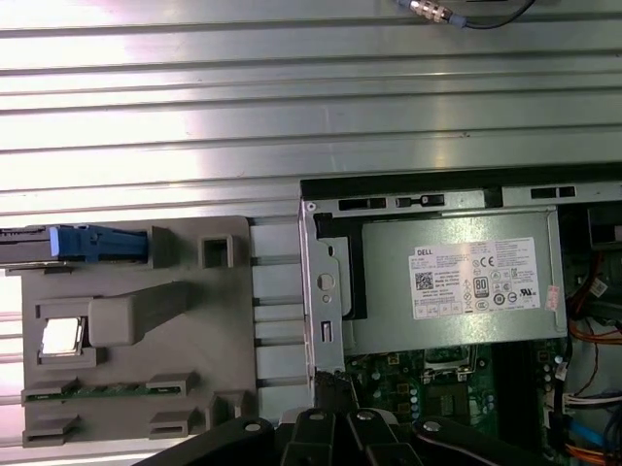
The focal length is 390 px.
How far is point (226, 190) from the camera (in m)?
0.377
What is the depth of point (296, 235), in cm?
37.8
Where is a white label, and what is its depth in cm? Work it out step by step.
Position in the image: (484, 276)
Edges: (411, 283), (536, 272)
Size in pixels = √((536 − 411)² + (283 − 272)²) = 125 px
Physical size ≈ 7.6 cm
Distance = focal length × physical size ÷ size in pixels = 390 × 7.6 ÷ 125 = 23.7 cm
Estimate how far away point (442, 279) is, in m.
0.224
